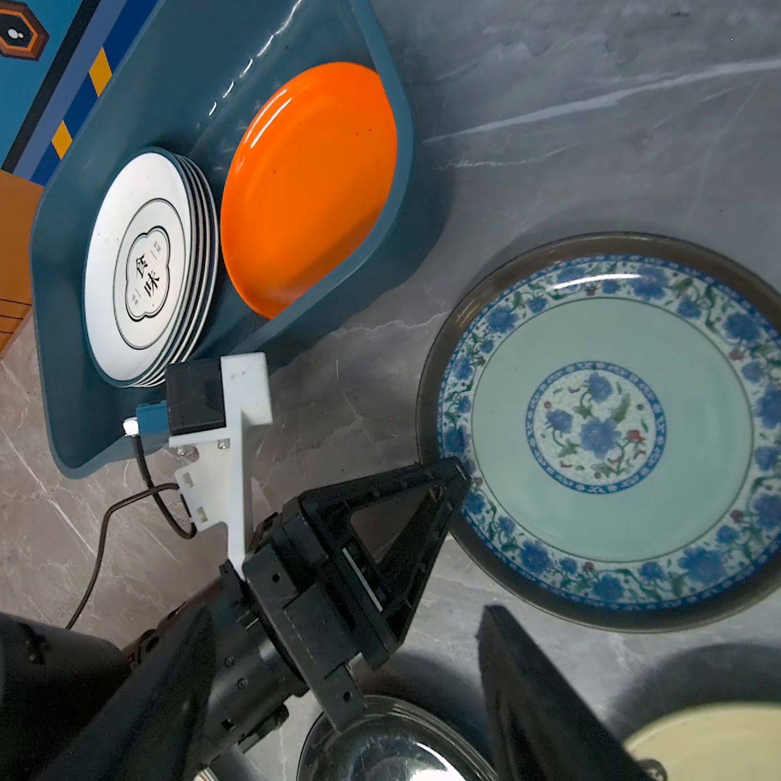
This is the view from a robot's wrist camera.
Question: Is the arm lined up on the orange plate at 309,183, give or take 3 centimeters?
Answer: No.

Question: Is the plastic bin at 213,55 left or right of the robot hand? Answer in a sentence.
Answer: Horizontally, the plastic bin is offset from the gripper to the left.

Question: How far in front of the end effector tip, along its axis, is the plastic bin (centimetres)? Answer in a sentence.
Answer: The remaining forward travel before the fingers are even with the plastic bin is 32.3 centimeters.

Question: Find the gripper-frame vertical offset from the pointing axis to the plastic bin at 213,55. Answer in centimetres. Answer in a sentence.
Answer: The up/down move of the end effector in its own frame that lines it up with the plastic bin at 213,55 is 14.0 centimeters up.

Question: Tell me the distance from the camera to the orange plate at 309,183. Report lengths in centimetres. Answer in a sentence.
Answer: The orange plate at 309,183 appears at a camera distance of 28.8 centimeters.

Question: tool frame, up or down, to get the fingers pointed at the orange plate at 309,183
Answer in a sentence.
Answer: To aim directly at the orange plate at 309,183, the end effector must shift, in its own frame, up.

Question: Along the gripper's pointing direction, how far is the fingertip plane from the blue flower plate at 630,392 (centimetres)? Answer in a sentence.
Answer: The approach depth from the fingertips to the blue flower plate at 630,392 is about 10.4 centimeters.

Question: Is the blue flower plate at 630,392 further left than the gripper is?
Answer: No.

